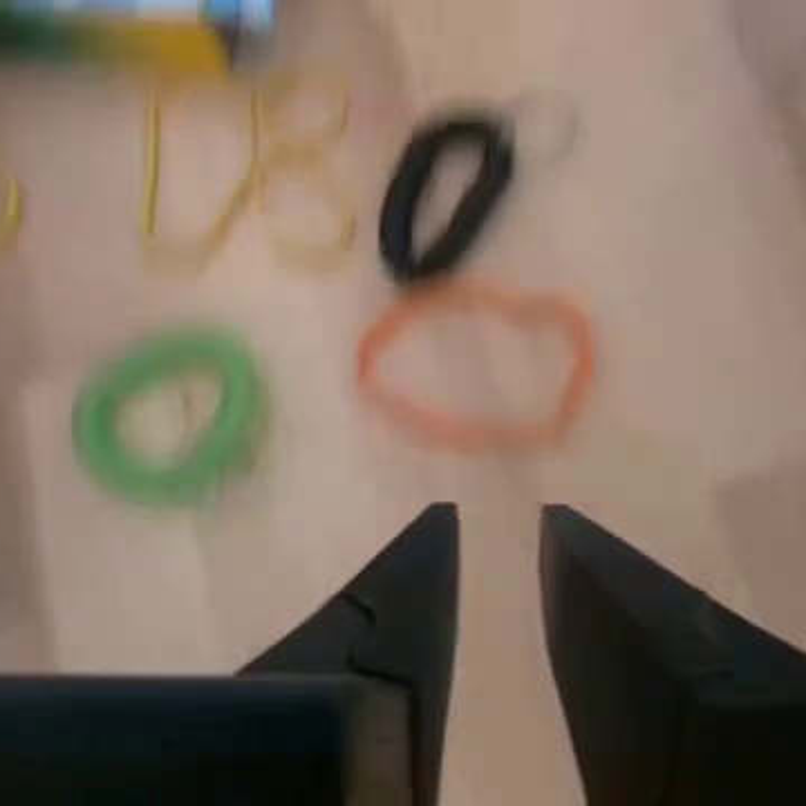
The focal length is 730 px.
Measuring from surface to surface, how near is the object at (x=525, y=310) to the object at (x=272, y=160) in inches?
1
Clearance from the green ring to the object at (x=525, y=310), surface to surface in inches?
1
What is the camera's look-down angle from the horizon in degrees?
75
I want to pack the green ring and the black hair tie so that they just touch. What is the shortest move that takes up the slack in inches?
2
